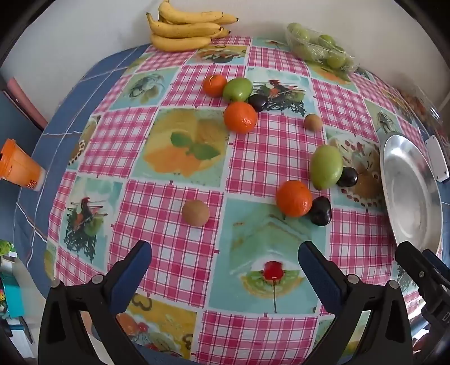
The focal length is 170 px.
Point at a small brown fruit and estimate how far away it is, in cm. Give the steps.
Location: (194, 212)
Opposite edges: (181, 213), (209, 213)
Size in the image = 209 - 181 = 28 px
Real size ≈ 2.7 cm
Distance from the camera = focal length × real size / size in the image = 170 × 2.7 / 28 = 16.4 cm
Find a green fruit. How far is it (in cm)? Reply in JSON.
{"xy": [325, 165], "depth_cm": 15.4}
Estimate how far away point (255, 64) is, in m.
0.261
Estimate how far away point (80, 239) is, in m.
0.171
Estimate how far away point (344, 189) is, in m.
0.178
